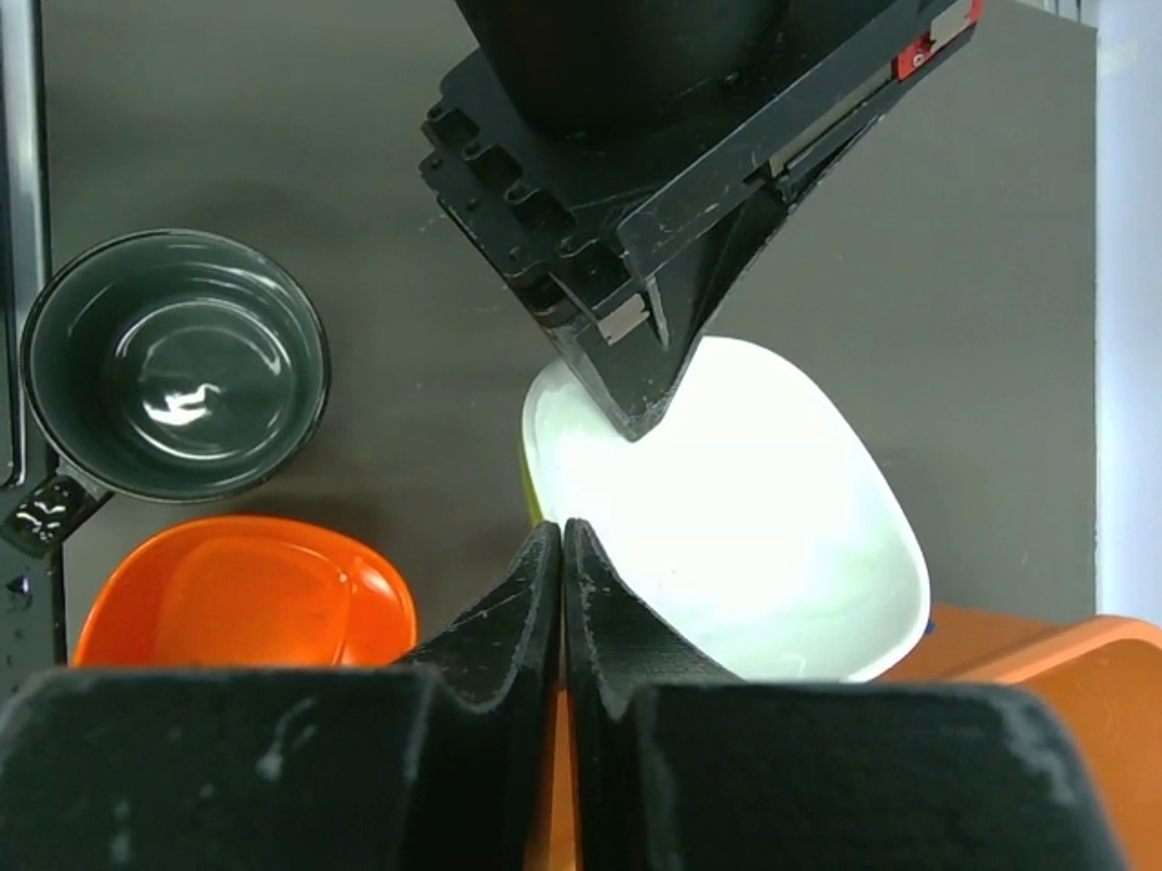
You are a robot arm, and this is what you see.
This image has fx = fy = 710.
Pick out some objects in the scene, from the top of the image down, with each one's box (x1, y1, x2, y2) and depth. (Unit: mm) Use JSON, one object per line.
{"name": "dark green pot", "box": [4, 230, 330, 550], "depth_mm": 296}
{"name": "orange bowl", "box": [73, 515, 418, 668], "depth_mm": 313}
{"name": "orange plastic bin", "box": [953, 617, 1162, 869], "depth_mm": 363}

